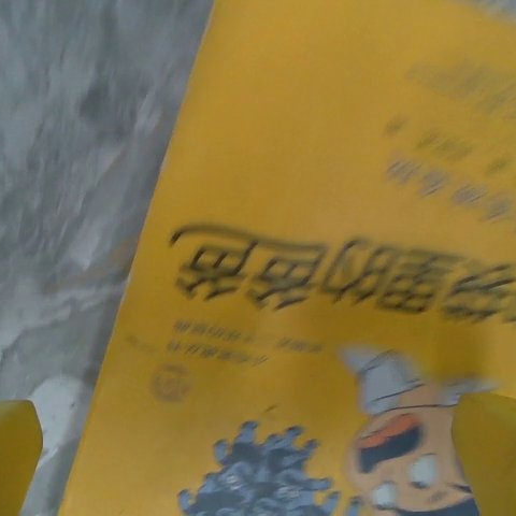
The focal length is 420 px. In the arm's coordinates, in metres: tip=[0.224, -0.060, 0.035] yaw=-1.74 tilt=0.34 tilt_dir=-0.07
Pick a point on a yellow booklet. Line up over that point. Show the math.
Yellow booklet: pixel (327, 215)
Going straight down, the gripper lands at: (249, 372)
Error right in the image ≈ 0.023 m
Error up in the image ≈ 0.044 m
Image right, in the arm's axes = (cos(yaw), sin(yaw)) = (cos(-1.74), sin(-1.74)) = (-0.168, -0.986)
Image up, in the arm's axes = (-sin(yaw), cos(yaw)) = (0.986, -0.168)
Move = error right × image right + error up × image up = 0.023 × (-0.168, -0.986) + 0.044 × (0.986, -0.168) = (0.040, -0.030) m
New position = tip + move = (0.224, -0.060) + (0.040, -0.030) = (0.264, -0.090) m
Length of the move = √(0.040² + (-0.030)²) = 0.050 m
Lined up already (within 0.02 m)? 0.050 ≥ 0.02, so no
